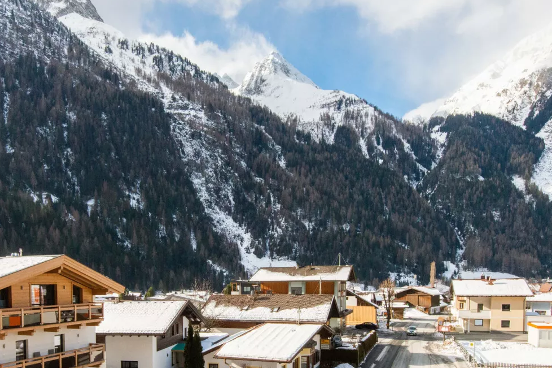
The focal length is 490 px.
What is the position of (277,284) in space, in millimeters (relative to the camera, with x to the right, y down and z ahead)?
(56, 13207, 63754)

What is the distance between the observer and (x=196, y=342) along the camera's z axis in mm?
29575

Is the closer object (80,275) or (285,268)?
(80,275)

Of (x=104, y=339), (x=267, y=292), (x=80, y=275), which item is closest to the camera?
(x=80, y=275)

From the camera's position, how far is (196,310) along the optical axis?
4182cm

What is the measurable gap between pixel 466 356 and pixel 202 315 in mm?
27023

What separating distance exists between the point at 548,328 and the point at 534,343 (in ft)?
7.12

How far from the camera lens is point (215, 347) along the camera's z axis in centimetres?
3720

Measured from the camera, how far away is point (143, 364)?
3591cm

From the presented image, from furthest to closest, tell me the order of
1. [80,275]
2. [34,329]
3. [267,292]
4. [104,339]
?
[267,292]
[104,339]
[80,275]
[34,329]

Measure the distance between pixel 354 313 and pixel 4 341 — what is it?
6507cm

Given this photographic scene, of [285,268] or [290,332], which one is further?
[285,268]

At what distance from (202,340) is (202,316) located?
10.7ft

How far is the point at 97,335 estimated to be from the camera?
35.7 metres

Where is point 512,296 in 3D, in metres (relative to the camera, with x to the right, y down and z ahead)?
(32.21, 15.66, 71.53)

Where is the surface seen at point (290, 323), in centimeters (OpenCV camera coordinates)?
(126, 1309, 4554)

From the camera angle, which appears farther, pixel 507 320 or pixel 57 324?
pixel 507 320

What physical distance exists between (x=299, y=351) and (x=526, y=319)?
51512mm

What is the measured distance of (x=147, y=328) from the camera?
1422 inches

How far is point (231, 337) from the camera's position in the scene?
40.0 metres

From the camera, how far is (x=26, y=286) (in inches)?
988

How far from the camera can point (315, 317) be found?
1835 inches

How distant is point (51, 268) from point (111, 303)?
625 inches
